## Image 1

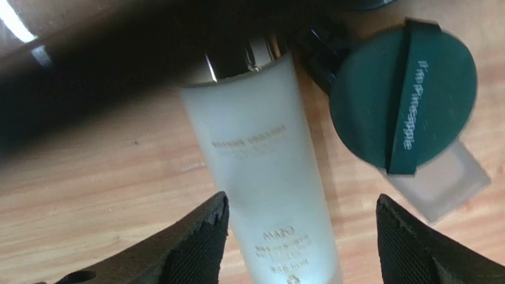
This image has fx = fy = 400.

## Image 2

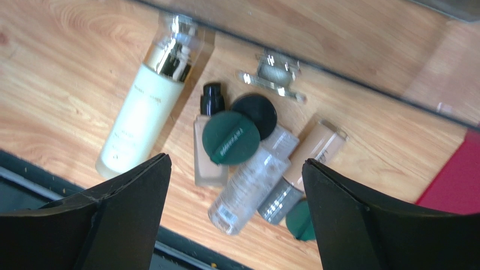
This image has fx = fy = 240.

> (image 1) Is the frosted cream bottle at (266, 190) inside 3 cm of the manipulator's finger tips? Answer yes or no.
Yes.
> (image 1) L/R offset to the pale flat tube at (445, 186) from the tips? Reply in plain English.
The sideways correction needed to align the end effector with the pale flat tube at (445, 186) is 5.9 cm to the right.
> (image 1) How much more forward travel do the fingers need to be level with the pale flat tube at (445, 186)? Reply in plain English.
Along the gripper's pointing direction, the pale flat tube at (445, 186) lies ahead of the fingertips by 1.2 cm.
